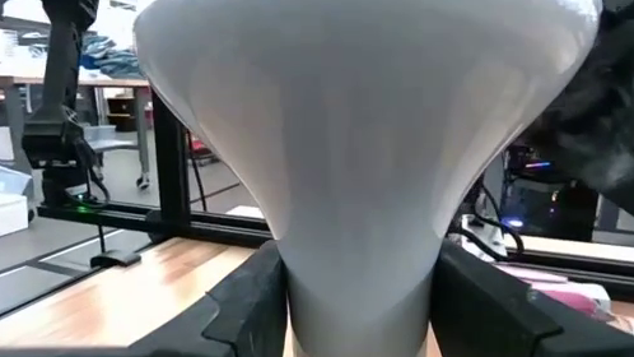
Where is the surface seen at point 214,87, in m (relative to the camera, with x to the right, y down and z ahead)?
(-0.016, -0.014, 0.065)

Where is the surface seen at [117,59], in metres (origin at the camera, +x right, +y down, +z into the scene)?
(-1.614, -0.961, 3.371)

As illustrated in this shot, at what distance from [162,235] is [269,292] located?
1.917 feet

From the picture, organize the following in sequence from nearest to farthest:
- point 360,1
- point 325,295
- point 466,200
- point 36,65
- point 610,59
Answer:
point 360,1 < point 325,295 < point 610,59 < point 466,200 < point 36,65

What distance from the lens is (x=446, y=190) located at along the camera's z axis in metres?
0.074

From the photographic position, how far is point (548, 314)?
0.210ft

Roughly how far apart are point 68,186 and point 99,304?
0.372 metres

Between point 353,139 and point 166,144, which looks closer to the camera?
point 353,139

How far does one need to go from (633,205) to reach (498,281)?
0.111 meters

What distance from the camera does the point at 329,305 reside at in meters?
0.086

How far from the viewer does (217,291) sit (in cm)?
7.5

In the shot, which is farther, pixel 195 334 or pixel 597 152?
pixel 597 152

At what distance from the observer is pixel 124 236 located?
23.79 inches

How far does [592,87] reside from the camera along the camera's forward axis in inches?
6.29

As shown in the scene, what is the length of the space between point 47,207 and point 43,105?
170 millimetres

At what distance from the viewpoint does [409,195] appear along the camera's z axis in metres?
0.072

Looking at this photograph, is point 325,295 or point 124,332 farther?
point 124,332

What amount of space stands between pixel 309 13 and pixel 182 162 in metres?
0.556

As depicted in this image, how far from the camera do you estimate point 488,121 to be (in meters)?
0.065

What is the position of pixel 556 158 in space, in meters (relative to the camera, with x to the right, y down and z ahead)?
(0.102, -0.008, 0.174)

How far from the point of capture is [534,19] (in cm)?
5.7

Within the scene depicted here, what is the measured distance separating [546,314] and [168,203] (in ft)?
1.936

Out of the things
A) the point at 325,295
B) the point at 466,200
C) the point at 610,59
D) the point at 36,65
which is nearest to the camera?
the point at 325,295
